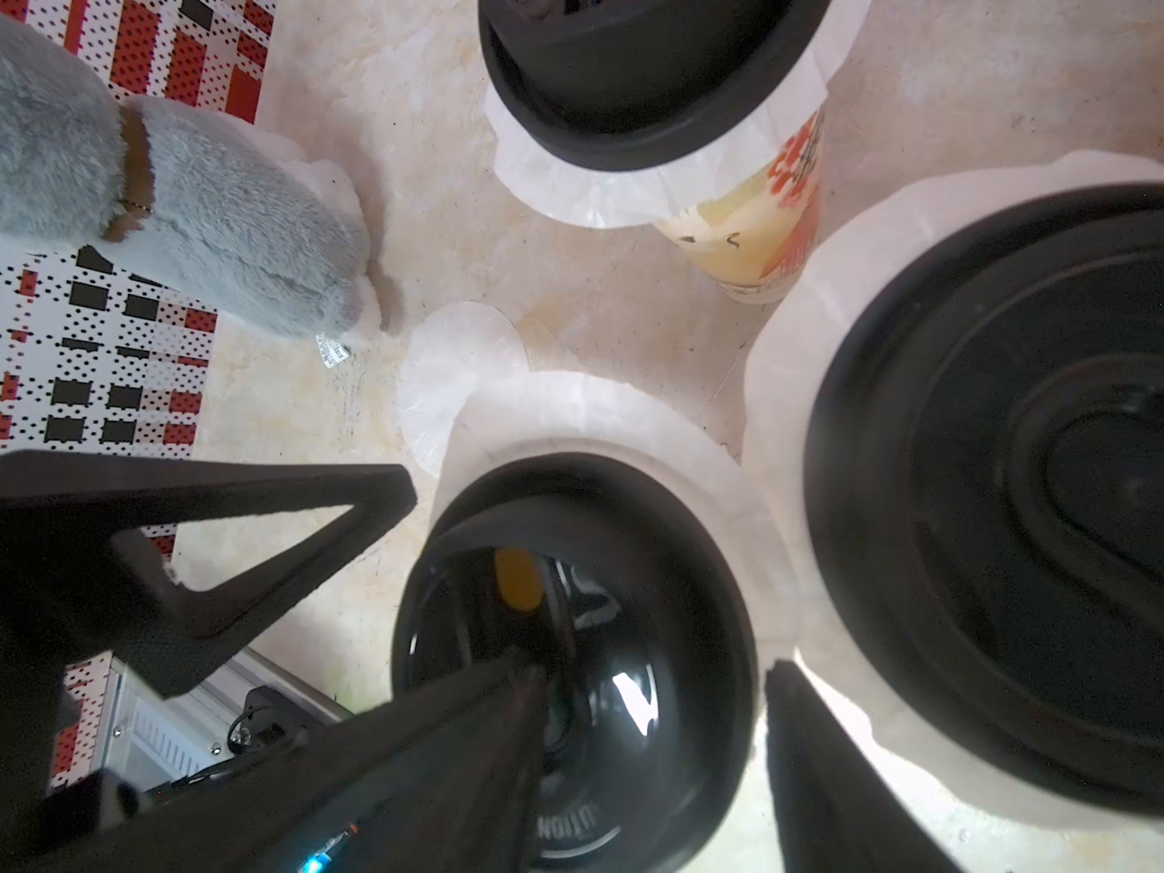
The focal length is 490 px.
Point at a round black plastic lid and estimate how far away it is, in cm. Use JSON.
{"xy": [638, 631], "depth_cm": 9.2}
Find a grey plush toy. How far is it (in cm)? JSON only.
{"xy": [196, 198], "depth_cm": 29.4}
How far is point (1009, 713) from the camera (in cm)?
7.0
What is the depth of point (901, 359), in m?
0.08
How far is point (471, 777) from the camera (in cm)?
6.6
